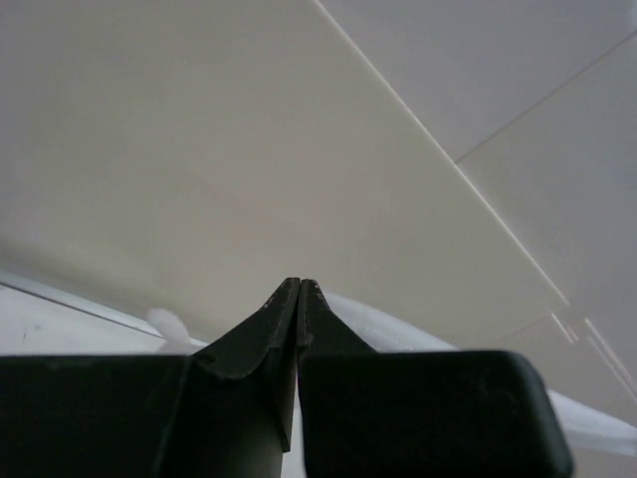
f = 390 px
Tell me how much more distant the point at (628,192) is than the point at (151,232). Answer in a sentence.
Answer: Behind the point at (151,232), at a greater camera distance, sits the point at (628,192), by 108 millimetres.
which is nearer, the point at (144,280) or the point at (556,50)
Answer in a sentence.
Answer: Between the point at (144,280) and the point at (556,50), the one more in the foreground is the point at (556,50).
Estimate the real-world distance between the point at (185,193) and the point at (133,228). Answer in a sentence.
Answer: A string stretched from the point at (185,193) to the point at (133,228) would measure 96 millimetres.
